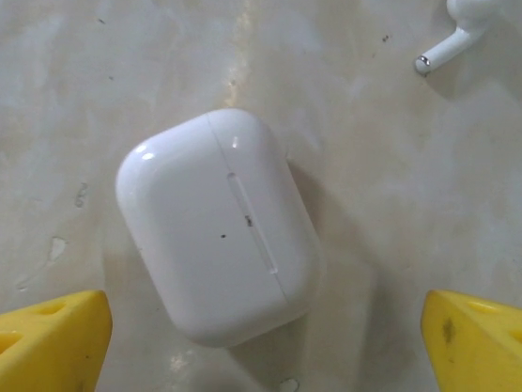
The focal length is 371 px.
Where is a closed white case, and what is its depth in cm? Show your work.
Pixel: (219, 224)
Endpoints: (177, 126), (267, 331)
Apparent size = sqrt((267 - 177)^2 + (331 - 126)^2) = 224 px
Physical size ≈ 5.6 cm
Depth = focal length * physical size / apparent size = 371 * 5.6 / 224 = 9.3 cm
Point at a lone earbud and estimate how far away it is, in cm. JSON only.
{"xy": [461, 20], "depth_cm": 11.5}
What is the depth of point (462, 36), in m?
0.117
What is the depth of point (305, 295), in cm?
9.1
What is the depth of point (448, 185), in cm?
12.0
